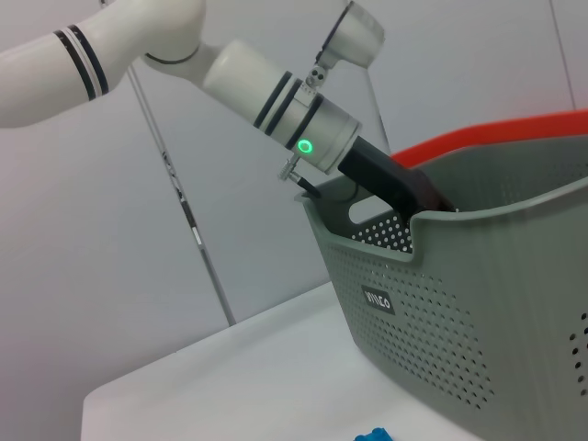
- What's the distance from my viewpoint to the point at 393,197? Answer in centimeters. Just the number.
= 52.0
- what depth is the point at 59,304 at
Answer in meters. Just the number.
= 0.838
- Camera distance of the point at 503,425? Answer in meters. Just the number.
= 0.397
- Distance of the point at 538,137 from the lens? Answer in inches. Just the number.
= 23.7
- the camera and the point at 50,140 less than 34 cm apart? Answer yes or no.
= no
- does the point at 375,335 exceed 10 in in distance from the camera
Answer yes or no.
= yes
